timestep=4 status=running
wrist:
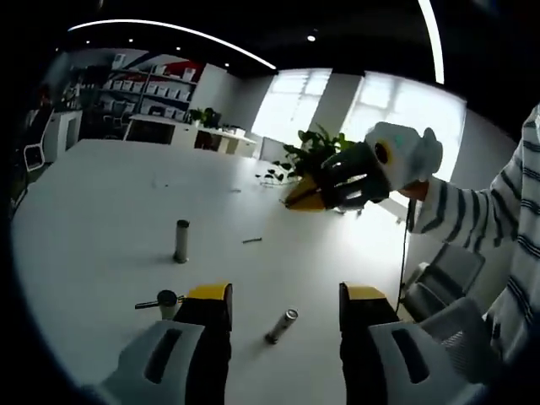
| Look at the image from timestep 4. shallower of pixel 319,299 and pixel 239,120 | Pixel 319,299. |
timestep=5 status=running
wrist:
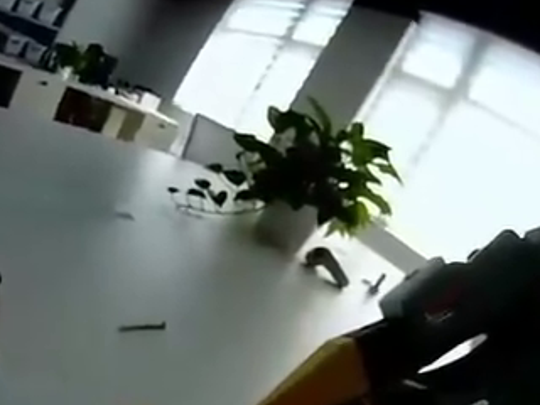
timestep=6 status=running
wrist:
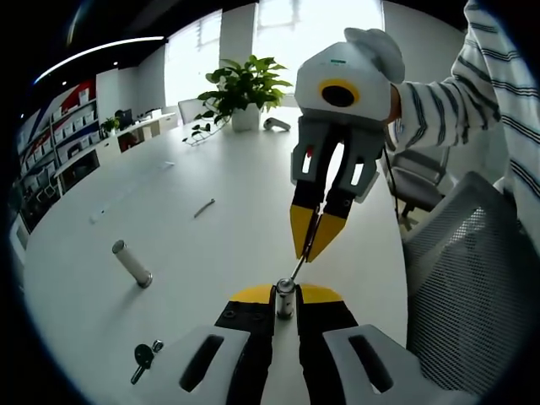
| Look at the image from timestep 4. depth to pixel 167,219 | 30.3 cm. |
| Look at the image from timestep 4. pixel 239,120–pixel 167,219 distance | 492.2 cm. |
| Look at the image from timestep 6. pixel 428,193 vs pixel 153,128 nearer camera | Pixel 428,193. |
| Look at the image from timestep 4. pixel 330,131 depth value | 259.4 cm. |
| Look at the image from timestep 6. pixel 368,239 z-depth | 23.8 cm. |
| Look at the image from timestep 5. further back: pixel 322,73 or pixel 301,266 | Pixel 322,73. |
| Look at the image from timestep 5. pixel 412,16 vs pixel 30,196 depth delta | 217.7 cm. |
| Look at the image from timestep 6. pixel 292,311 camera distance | 15.7 cm. |
